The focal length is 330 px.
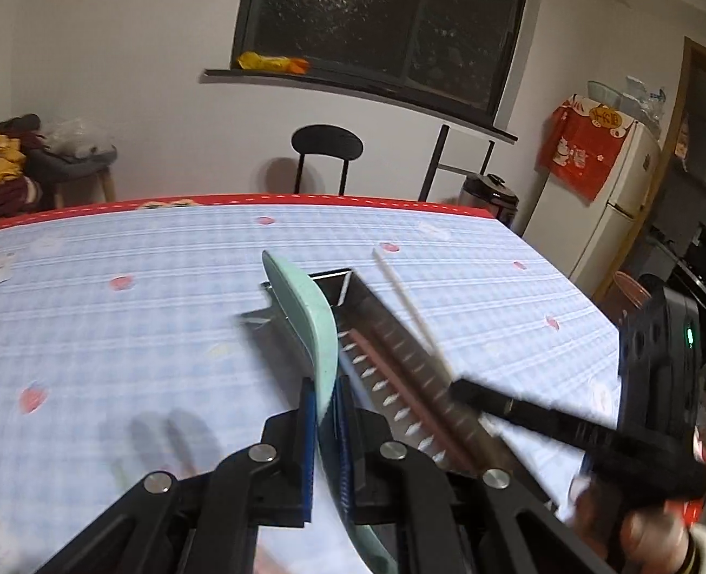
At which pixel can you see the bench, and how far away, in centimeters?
(106, 306), 26.1 centimeters

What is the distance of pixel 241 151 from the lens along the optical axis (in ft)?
3.701

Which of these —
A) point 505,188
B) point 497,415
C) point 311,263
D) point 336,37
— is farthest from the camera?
point 505,188

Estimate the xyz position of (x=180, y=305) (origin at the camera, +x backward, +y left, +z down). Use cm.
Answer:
(-29.0, 16.5, 1.7)

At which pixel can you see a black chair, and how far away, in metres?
(327, 146), 1.070 metres

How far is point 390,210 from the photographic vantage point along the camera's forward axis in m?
0.608

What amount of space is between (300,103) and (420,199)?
77.9cm

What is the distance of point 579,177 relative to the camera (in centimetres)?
146.5

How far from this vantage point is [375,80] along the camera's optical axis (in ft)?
4.132

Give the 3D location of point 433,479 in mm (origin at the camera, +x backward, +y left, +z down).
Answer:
(-68, -20, 45)

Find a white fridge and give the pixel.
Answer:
(608,197)

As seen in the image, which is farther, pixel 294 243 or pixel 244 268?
pixel 294 243

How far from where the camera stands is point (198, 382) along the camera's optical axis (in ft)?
0.759

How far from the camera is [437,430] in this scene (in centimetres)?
24.6

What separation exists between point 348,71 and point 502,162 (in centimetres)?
100.9

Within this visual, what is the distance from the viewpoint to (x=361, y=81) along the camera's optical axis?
1.210 m

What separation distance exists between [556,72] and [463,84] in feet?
2.134

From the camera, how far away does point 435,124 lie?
139.2cm

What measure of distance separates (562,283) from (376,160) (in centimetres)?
103.7

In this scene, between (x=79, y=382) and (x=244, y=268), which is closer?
(x=79, y=382)

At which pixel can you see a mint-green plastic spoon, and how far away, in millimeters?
[308,311], 124 millimeters
